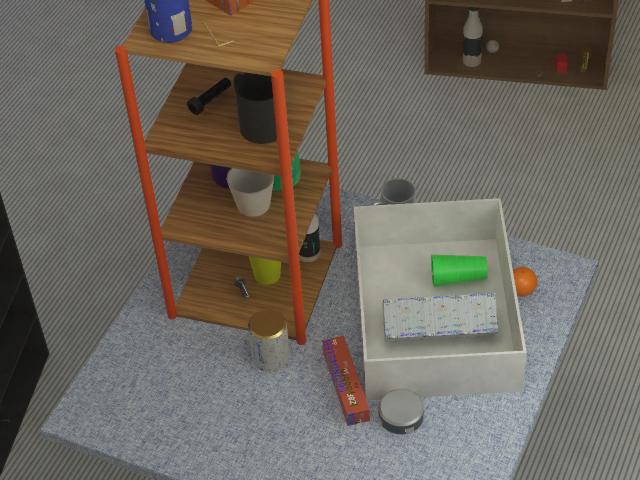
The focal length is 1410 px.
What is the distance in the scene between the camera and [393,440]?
103.45 inches

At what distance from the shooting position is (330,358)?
2.717m

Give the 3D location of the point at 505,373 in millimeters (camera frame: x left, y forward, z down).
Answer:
(-348, 2646, 251)

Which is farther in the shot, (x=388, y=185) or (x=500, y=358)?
(x=388, y=185)

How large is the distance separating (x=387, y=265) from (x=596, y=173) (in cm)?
150.2

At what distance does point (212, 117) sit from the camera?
256.4 cm

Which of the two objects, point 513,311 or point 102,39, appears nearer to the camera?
point 513,311

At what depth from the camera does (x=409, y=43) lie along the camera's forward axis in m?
4.683

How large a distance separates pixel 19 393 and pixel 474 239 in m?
1.444

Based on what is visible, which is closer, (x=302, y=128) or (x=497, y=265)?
(x=302, y=128)

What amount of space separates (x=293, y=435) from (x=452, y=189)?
1709mm

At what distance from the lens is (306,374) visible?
274.2cm

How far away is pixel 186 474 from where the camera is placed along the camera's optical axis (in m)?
2.598

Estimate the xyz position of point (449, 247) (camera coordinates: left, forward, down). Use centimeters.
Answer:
(-27.1, 294.6, 1.6)

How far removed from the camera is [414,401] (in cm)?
264.3

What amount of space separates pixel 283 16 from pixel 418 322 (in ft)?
2.232

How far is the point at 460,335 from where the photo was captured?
9.001ft
